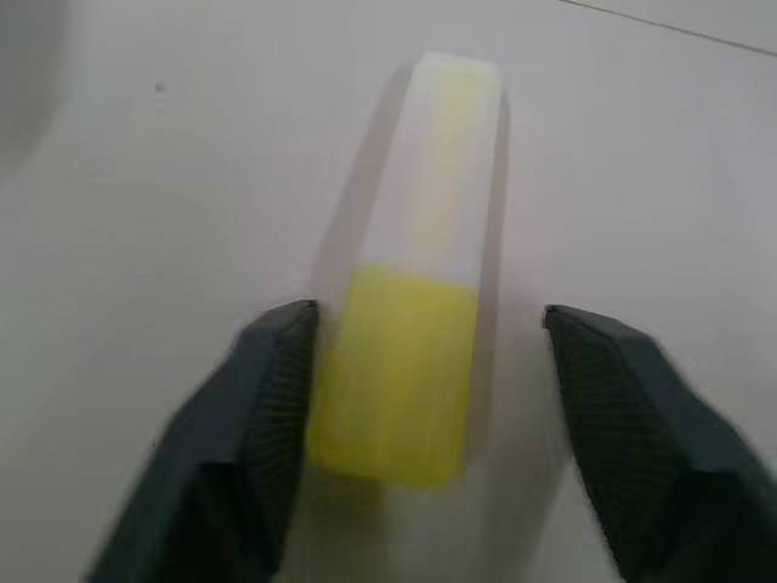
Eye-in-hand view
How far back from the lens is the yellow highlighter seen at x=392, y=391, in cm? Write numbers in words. eight centimetres
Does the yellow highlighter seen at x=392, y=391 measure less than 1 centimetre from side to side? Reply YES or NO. NO
